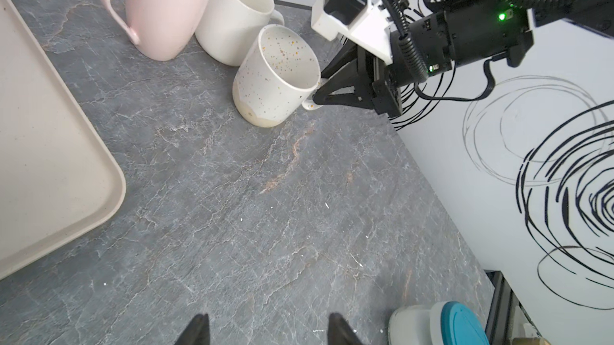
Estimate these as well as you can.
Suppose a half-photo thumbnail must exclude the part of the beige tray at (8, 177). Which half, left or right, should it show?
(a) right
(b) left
a
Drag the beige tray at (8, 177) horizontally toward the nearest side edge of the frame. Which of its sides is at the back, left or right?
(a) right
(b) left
a
